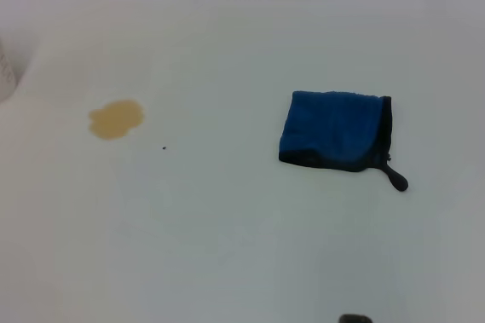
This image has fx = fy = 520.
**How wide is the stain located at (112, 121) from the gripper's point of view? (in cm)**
Looks like 6.5 centimeters.

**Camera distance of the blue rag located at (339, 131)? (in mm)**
595 millimeters.

